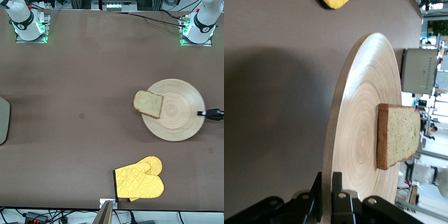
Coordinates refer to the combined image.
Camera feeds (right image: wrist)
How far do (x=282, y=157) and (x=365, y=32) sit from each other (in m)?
0.395

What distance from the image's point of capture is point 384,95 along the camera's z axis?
303mm

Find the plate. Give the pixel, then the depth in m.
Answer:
(358, 117), 0.237 m

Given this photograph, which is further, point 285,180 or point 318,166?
point 318,166

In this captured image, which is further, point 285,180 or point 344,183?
point 285,180

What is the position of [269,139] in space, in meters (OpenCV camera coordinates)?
(-0.094, 0.039, 0.259)

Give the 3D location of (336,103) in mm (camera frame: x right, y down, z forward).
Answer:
(1, -7, 145)

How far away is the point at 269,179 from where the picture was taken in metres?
0.268

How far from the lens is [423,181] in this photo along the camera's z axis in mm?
1024

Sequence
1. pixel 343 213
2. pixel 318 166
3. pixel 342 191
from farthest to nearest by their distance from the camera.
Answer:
1. pixel 318 166
2. pixel 342 191
3. pixel 343 213

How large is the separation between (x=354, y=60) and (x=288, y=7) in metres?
0.153

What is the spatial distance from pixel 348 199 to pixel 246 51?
0.193m

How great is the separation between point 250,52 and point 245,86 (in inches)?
1.58

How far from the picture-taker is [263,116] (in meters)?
0.244

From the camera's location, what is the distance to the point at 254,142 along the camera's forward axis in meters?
0.236

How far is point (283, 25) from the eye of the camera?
25.0 centimetres

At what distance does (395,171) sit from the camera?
35.6 centimetres

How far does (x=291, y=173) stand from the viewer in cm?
31.1
